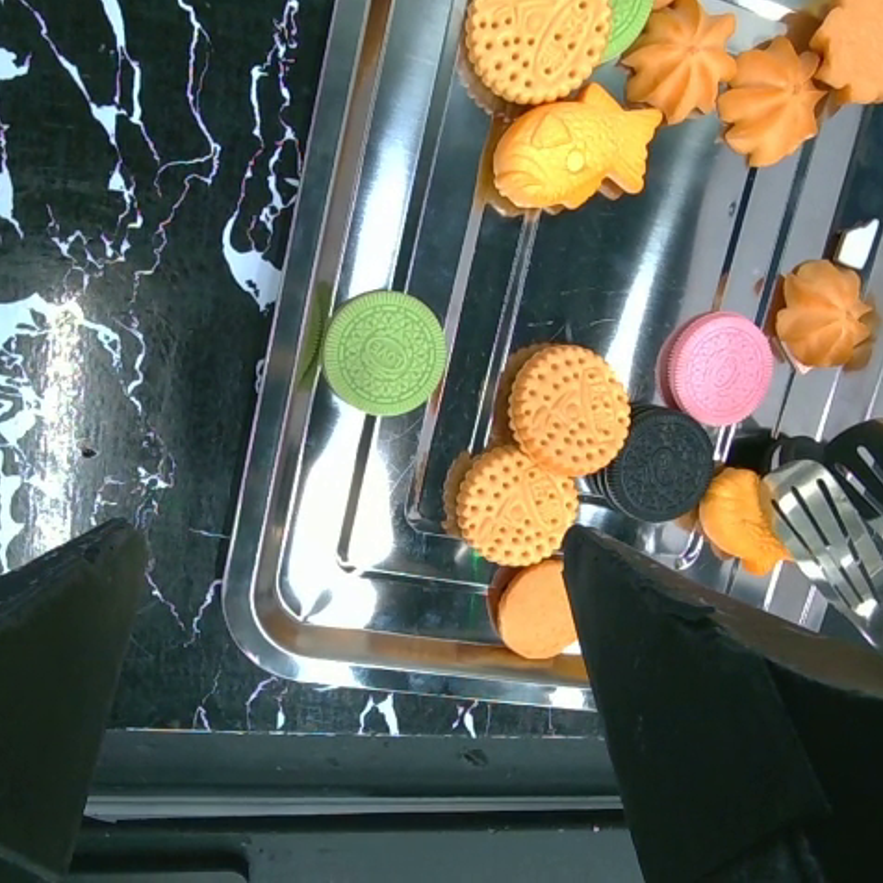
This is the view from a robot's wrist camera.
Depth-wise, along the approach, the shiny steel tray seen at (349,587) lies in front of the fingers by 5.8 centimetres.
